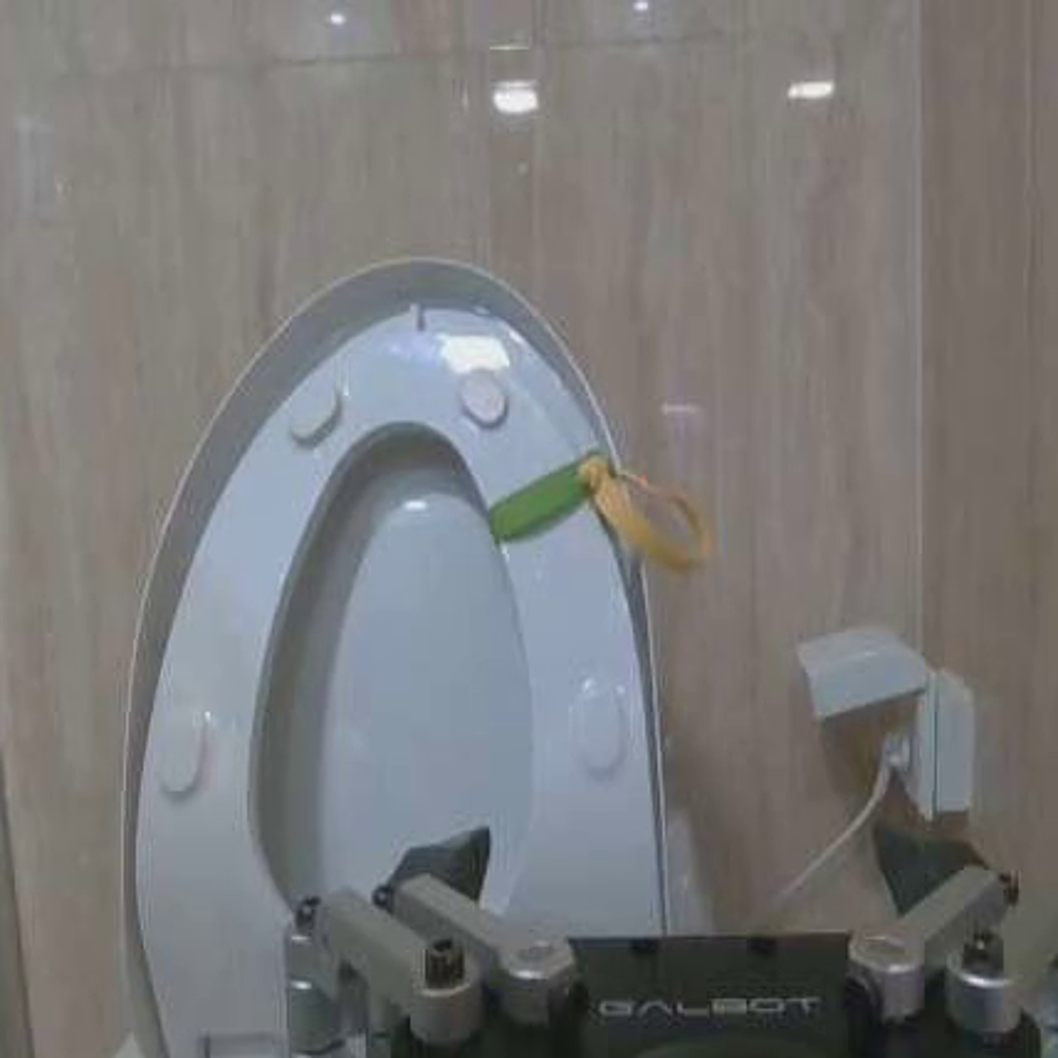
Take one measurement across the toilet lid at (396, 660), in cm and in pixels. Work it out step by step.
Physical size ≈ 38.9 cm
Edges: (134, 670), (650, 652)
Apparent size = √((650 − 134)² + (670 − 652)²) = 516 px
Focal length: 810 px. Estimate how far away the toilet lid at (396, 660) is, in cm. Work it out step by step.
Depth = focal length × physical size ÷ apparent size = 810 × 38.9 ÷ 516 = 61.1 cm
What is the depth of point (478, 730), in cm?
63.4
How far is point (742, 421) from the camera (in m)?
0.901
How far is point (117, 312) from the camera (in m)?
0.916
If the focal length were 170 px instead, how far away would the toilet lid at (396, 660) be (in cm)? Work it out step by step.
Depth = focal length × physical size ÷ apparent size = 170 × 38.9 ÷ 516 = 12.8 cm
